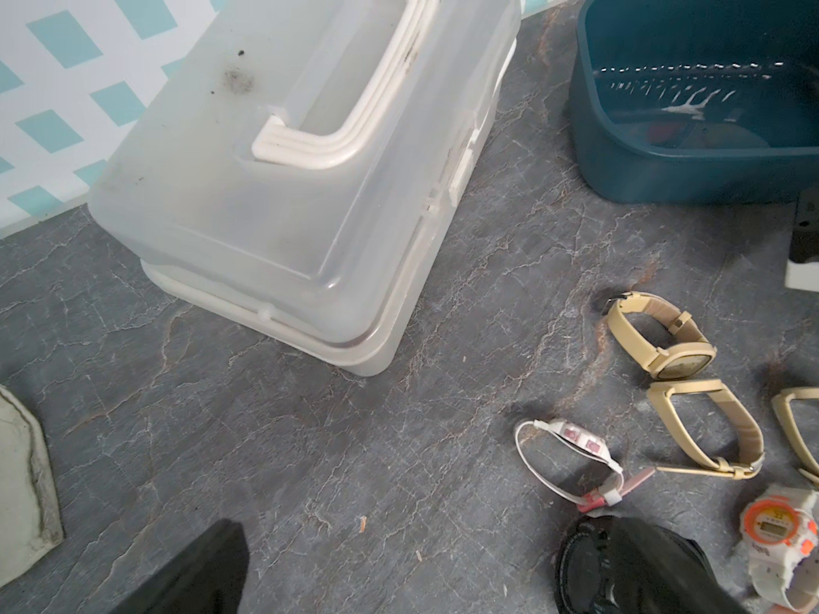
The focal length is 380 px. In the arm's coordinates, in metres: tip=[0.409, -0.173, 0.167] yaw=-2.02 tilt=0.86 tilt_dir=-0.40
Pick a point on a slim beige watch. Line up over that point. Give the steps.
Slim beige watch: at (677, 361)
Where the gripper would land: (436, 514)
Gap right in the picture ≈ 0.152 m
Gap up in the picture ≈ 0.082 m
Picture right, in the arm's axes = (cos(yaw), sin(yaw)) = (cos(-2.02), sin(-2.02)) = (-0.434, -0.901)
Picture up, in the arm's axes = (-sin(yaw), cos(yaw)) = (0.901, -0.434)
Move = gap right × picture right + gap up × picture up = 0.152 × (-0.434, -0.901) + 0.082 × (0.901, -0.434) = (0.008, -0.173) m
Goal = tip + move = (0.409, -0.173) + (0.008, -0.173) = (0.417, -0.346) m
Distance to move = √(0.008² + (-0.173)²) = 0.173 m
Lined up before moving (within 0.02 m)? 0.173 ≥ 0.02, so no
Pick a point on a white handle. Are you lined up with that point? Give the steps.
White handle: at (282, 145)
Where the gripper would land: (436, 514)
Gap right in the picture ≈ -0.065 m
Gap up in the picture ≈ 0.154 m
Picture right, in the arm's axes = (cos(yaw), sin(yaw)) = (cos(-2.02), sin(-2.02)) = (-0.434, -0.901)
Picture up, in the arm's axes = (-sin(yaw), cos(yaw)) = (0.901, -0.434)
Move = gap right × picture right + gap up × picture up = -0.065 × (-0.434, -0.901) + 0.154 × (0.901, -0.434) = (0.167, -0.008) m
Goal = tip + move = (0.409, -0.173) + (0.167, -0.008) = (0.576, -0.181) m
Distance to move = √(0.167² + (-0.008)²) = 0.167 m
Lined up (within 0.02 m)? 0.167 ≥ 0.02, so no
